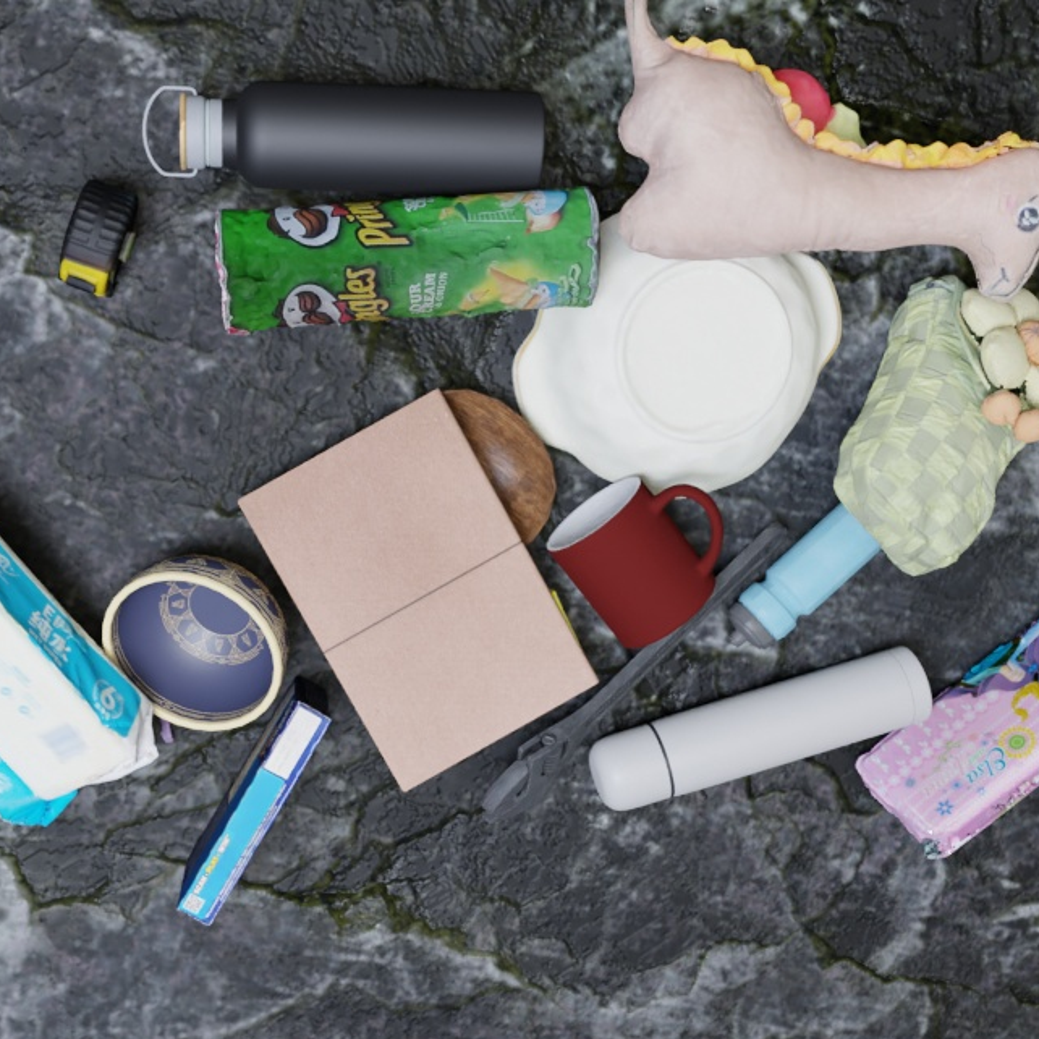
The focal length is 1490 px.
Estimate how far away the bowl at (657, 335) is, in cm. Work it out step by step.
Edges: (781, 254), (659, 490)
Real size ≈ 16.6 cm
Size in the image = √((781 - 659)² + (490 - 254)²) = 266 px
Distance from the camera = focal length × real size / size in the image = 1490 × 16.6 / 266 = 93.0 cm
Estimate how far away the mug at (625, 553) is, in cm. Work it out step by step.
Edges: (587, 601), (713, 500)
Real size ≈ 10.1 cm
Size in the image = √((713 - 587)² + (601 - 500)²) = 161 px
Distance from the camera = focal length × real size / size in the image = 1490 × 10.1 / 161 = 93.5 cm
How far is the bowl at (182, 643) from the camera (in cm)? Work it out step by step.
Edges: (101, 643), (286, 643)
Real size ≈ 11.4 cm
Size in the image = 286 - 101 = 185 px
Distance from the camera = focal length × real size / size in the image = 1490 × 11.4 / 185 = 91.8 cm
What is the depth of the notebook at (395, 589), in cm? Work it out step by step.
Edges: (336, 444), (504, 737)
Real size ≈ 21.0 cm
Size in the image = √((504 - 336)² + (737 - 444)²) = 338 px
Distance from the camera = focal length × real size / size in the image = 1490 × 21.0 / 338 = 92.6 cm
